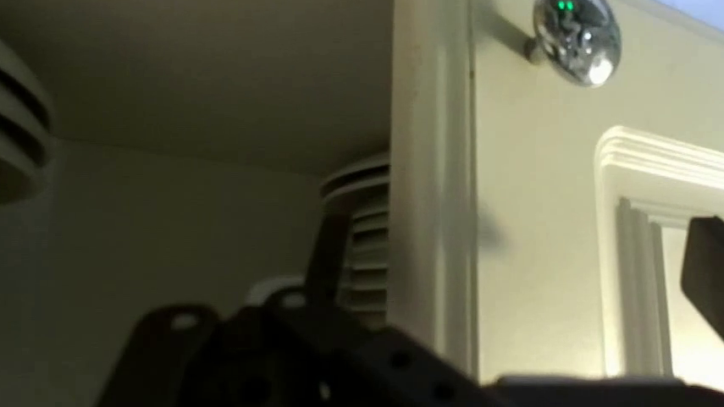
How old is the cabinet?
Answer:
Can't tell from the photo.
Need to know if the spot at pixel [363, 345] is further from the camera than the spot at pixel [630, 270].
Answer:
nope
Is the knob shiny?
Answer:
Yes, it is.
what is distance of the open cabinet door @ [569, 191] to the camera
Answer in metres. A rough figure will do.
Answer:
0.17 m
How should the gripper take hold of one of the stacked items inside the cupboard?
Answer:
Grip it gently and lift it slowly so the rest of the stack doesn't topple.
